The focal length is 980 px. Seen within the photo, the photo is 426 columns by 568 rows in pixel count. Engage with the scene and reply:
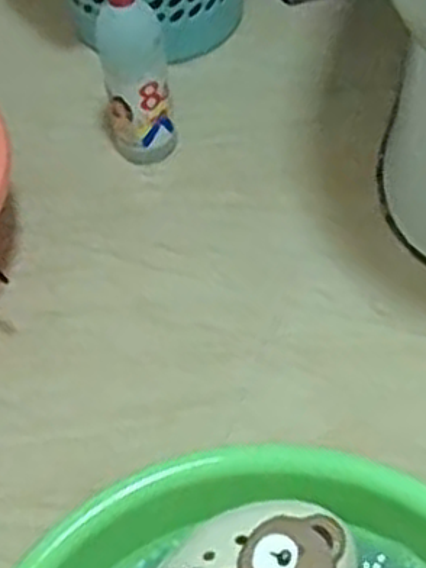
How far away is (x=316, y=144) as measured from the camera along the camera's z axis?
100.6 centimetres

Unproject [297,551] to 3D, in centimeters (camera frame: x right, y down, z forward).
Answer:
(5.2, 16.4, 60.2)

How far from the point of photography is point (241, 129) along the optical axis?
1015mm

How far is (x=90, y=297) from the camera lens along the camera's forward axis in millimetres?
899

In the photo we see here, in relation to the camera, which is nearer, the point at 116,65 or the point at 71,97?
the point at 116,65

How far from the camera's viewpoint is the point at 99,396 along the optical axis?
32.70 inches

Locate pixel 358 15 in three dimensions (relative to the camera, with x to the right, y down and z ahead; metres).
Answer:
(0.158, -0.292, 1.064)

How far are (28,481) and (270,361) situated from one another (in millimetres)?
228

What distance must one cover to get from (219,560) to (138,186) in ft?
1.475

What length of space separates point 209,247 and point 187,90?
19.5cm

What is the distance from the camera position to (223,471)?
65.4cm

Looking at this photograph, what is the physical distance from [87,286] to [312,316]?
20.7 cm

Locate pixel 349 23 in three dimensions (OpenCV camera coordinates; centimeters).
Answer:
(14.9, -28.2, 106.3)

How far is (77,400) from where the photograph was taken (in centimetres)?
83.0

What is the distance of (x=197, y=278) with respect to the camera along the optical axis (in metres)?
0.913

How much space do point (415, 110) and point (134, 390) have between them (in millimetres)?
347

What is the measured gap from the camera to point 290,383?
846mm

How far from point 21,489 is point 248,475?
0.780ft

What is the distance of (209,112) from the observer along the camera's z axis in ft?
3.348
